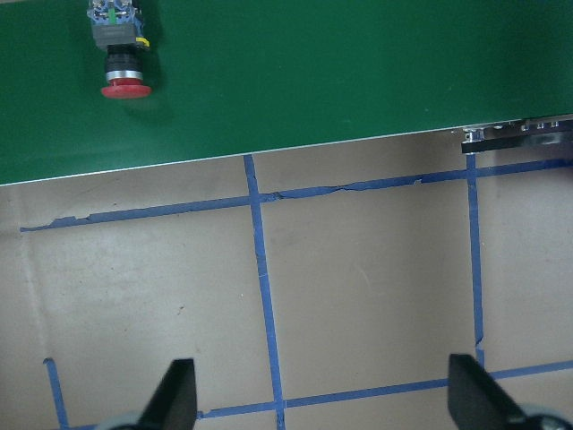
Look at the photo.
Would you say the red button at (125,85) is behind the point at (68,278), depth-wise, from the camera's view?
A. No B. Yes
A
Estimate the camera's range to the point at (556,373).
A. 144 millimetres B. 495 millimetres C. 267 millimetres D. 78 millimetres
B
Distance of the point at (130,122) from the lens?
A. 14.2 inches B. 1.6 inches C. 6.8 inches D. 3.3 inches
A
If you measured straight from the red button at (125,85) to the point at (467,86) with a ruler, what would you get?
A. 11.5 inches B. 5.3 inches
A
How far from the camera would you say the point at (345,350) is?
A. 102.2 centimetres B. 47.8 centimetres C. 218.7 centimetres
B
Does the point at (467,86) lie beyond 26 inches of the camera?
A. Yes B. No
B
